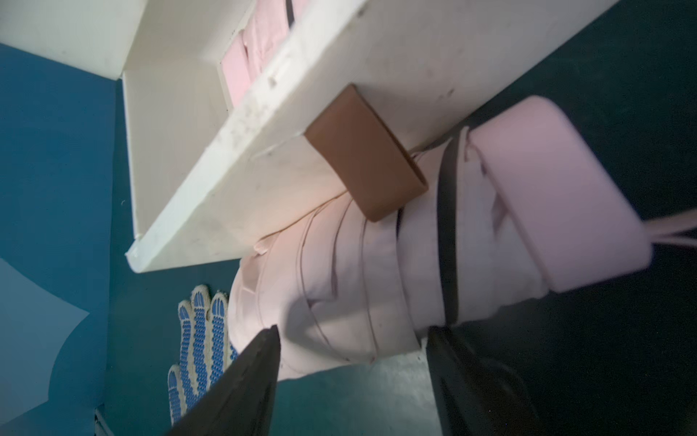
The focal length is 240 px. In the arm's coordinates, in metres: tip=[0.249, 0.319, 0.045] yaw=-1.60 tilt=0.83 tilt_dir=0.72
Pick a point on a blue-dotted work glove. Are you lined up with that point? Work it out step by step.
Blue-dotted work glove: pixel (207, 351)
Going straight down, the gripper lands at: (350, 347)
Gap right in the image: about -0.180 m
Gap up in the image: about -0.058 m
Image right, in the arm's axes = (cos(yaw), sin(yaw)) = (cos(-1.60), sin(-1.60)) = (-0.029, -1.000)
Image up, in the arm's axes = (-sin(yaw), cos(yaw)) = (1.000, -0.029)
Move = gap right * image right + gap up * image up = -0.180 * (-0.029, -1.000) + (-0.058) * (1.000, -0.029) = (-0.053, 0.182) m
Target = tip + move = (0.249, 0.319) + (-0.053, 0.182) = (0.196, 0.501) m
Distance to move = sqrt((-0.053)^2 + 0.182^2) = 0.190 m
Lined up (within 0.02 m)? 0.190 >= 0.02, so no
